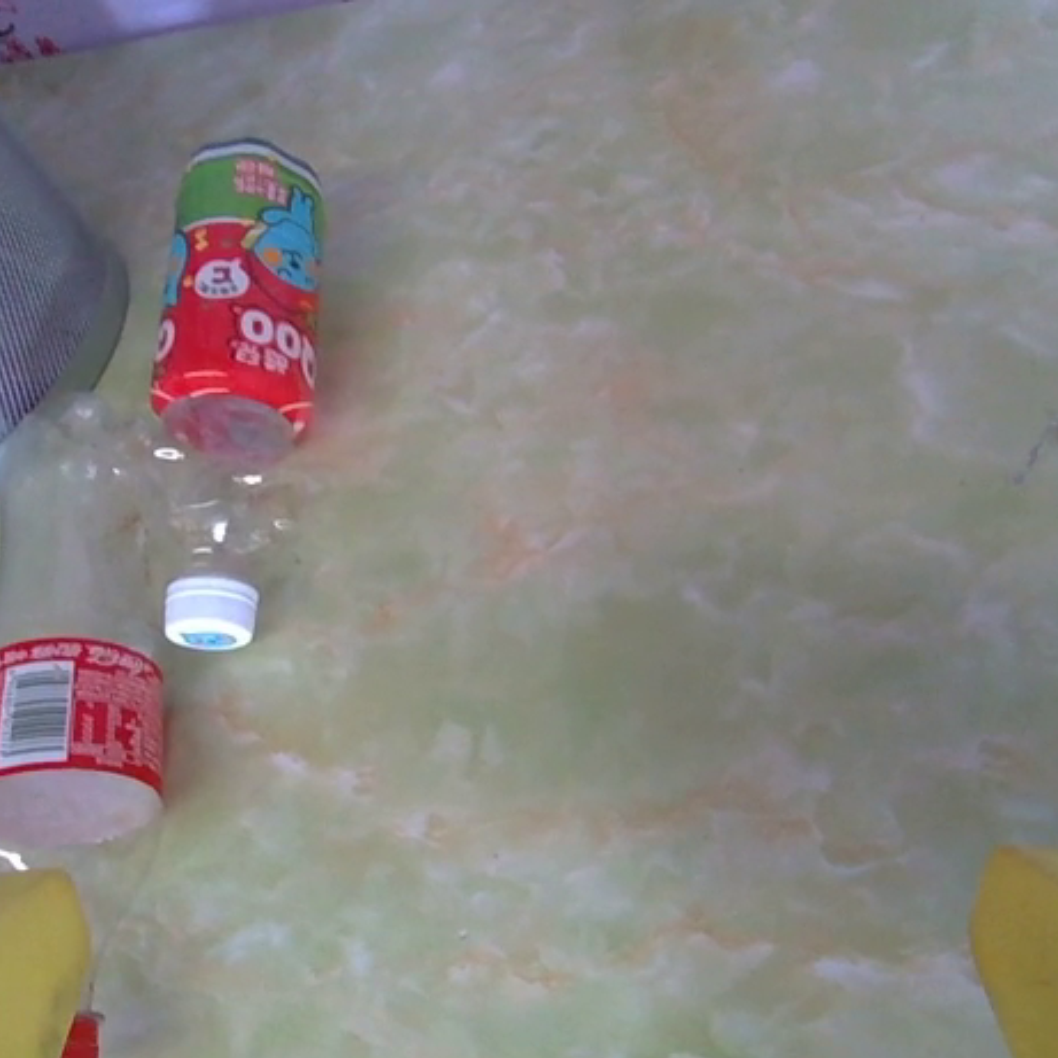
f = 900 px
- Do you know how wide the white cap at (209, 607) is? I need it in m. Round it.
- 0.03 m
- what's the real distance the label at (47, 701) to the white cap at (209, 607)
A) 0.06 m
B) 0.09 m
- A
- How far away does the label at (47, 701) sit from the point where this was shot?
A) 0.27 m
B) 0.18 m
- A
